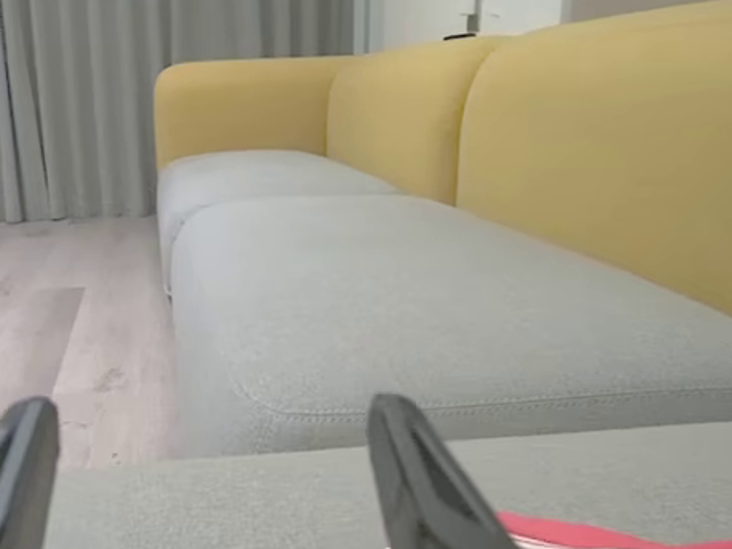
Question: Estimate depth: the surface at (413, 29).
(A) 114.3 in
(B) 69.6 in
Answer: (A)

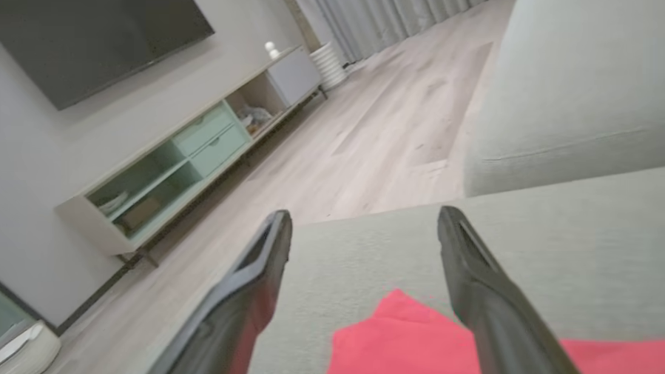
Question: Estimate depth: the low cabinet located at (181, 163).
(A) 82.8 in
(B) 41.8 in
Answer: (A)

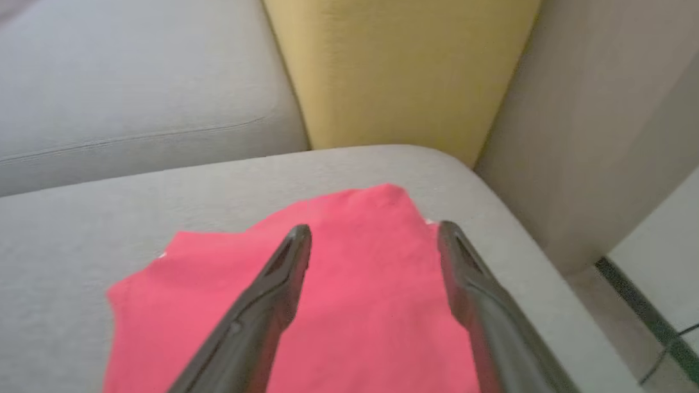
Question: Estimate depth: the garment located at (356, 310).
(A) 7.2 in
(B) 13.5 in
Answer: (A)

